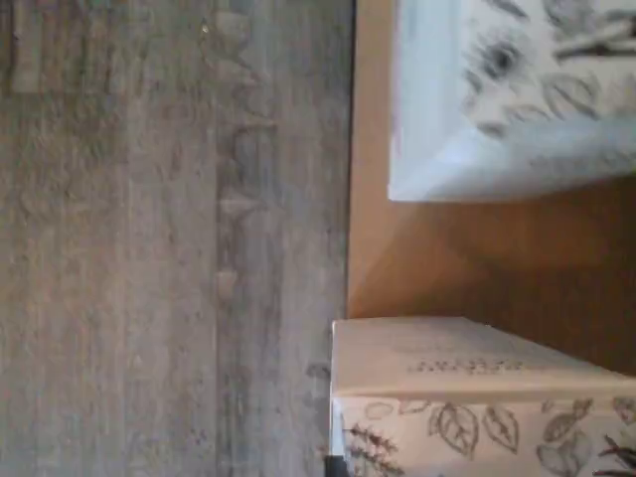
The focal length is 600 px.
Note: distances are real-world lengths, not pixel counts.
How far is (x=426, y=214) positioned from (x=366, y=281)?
46mm

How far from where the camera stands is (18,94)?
0.370m

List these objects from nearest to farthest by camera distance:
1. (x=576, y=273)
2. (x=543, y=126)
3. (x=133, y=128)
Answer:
1. (x=543, y=126)
2. (x=576, y=273)
3. (x=133, y=128)

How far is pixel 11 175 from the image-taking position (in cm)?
37.1

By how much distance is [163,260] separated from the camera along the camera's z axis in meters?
0.371

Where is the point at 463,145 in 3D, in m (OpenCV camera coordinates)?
(0.031, -0.023, 0.135)

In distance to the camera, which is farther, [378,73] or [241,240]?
[241,240]

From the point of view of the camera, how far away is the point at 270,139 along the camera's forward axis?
0.372m

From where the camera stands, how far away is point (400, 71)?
0.227m

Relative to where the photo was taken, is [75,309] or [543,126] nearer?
[543,126]

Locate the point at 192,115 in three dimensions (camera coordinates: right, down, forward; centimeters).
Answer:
(-8.3, -8.3, 37.1)

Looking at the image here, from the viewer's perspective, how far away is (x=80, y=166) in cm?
37.1

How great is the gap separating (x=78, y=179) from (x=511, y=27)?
12.44 inches

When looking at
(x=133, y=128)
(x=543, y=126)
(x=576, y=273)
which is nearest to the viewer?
(x=543, y=126)

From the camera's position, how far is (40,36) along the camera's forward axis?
0.371 meters

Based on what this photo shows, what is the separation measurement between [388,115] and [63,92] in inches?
8.17

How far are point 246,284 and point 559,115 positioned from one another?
0.913ft

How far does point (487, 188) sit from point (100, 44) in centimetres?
27.0

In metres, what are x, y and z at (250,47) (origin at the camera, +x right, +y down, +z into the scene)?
(-0.047, -0.125, 0.372)

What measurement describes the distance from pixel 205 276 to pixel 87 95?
0.433ft

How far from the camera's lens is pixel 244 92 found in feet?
1.221

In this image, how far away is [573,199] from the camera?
0.299 meters

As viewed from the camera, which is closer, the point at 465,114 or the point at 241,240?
the point at 465,114
